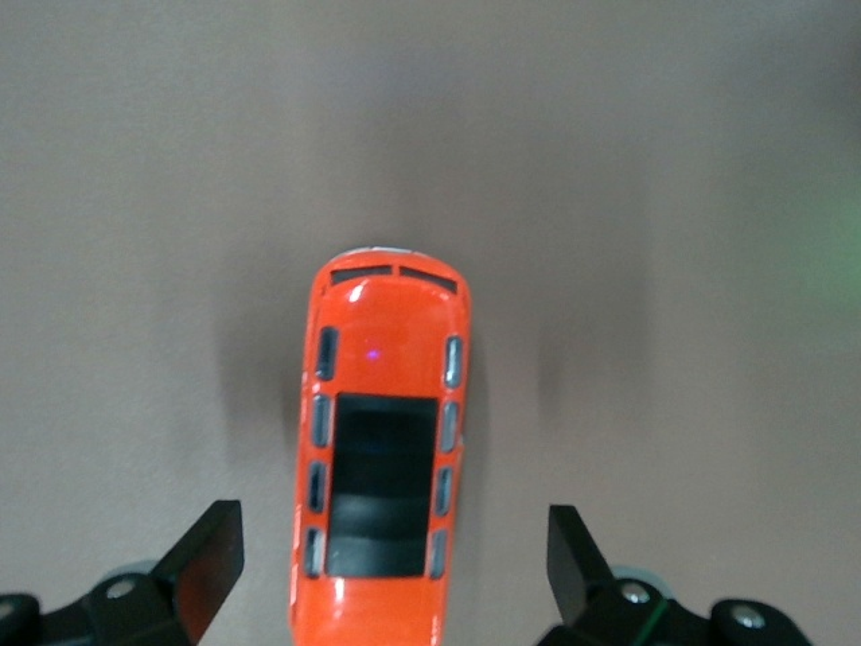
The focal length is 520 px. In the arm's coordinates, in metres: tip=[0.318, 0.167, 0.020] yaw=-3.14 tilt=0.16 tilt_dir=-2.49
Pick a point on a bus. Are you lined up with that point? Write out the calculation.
Bus: pixel (382, 463)
Where the gripper would land: (399, 514)
Gap right in the picture ≈ -0.005 m
Gap up in the picture ≈ 0.018 m
Picture right, in the arm's axes = (cos(yaw), sin(yaw)) = (cos(-3.14), sin(-3.14)) = (-1.000, -0.002)
Picture up, in the arm's axes = (-sin(yaw), cos(yaw)) = (0.002, -1.000)
Move = gap right · picture right + gap up · picture up = -0.005 · (-1.000, -0.002) + 0.018 · (0.002, -1.000) = (0.005, -0.018) m
Target = tip + move = (0.318, 0.167) + (0.005, -0.018) = (0.323, 0.149) m
Distance to move = √(0.005² + (-0.018)²) = 0.019 m
Lined up (within 0.02 m)? 0.019 < 0.02, so yes
